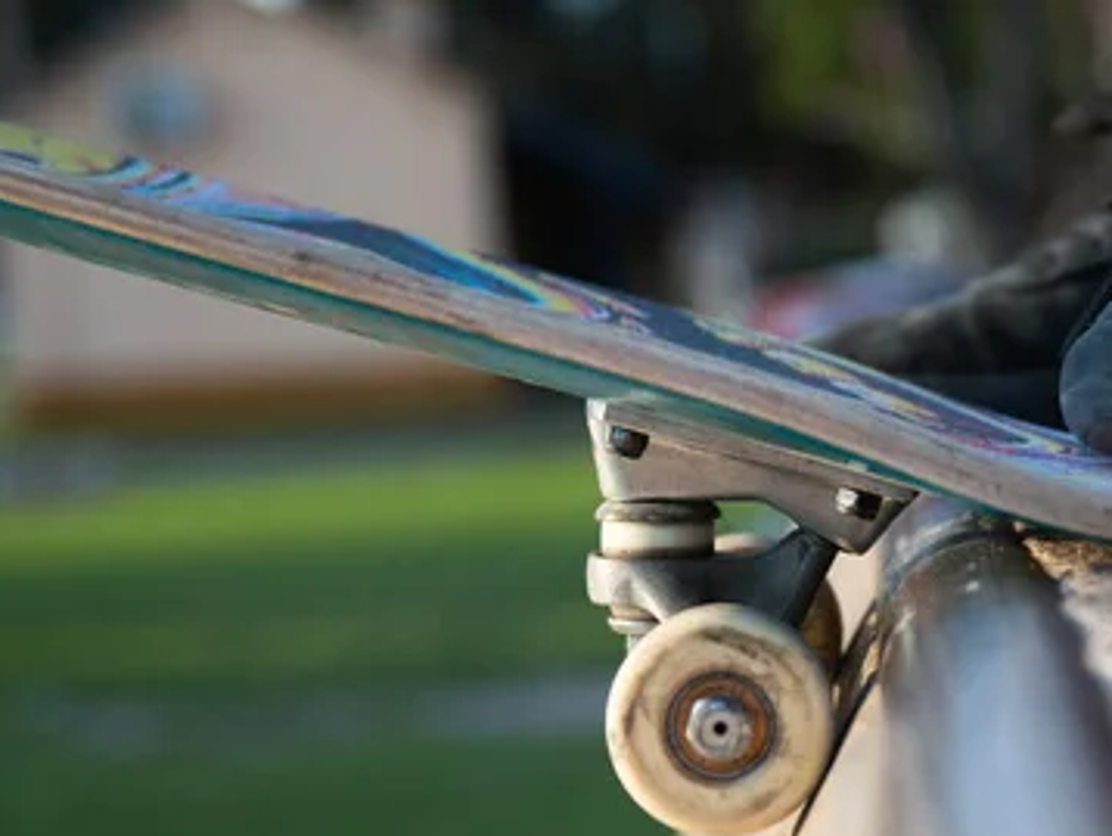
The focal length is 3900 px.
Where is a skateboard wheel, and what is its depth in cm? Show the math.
Pixel: (719, 722)
Endpoints: (694, 834), (747, 610)
Span in the image = sqrt((747 - 694)^2 + (834 - 610)^2) = 230 px
Real span ≈ 5.1 cm
Distance from the camera = focal length * real span / span in the image = 3900 * 5.1 / 230 = 86.5 cm
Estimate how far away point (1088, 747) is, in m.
0.703
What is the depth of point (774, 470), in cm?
92.1
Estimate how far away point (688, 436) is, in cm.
91.9
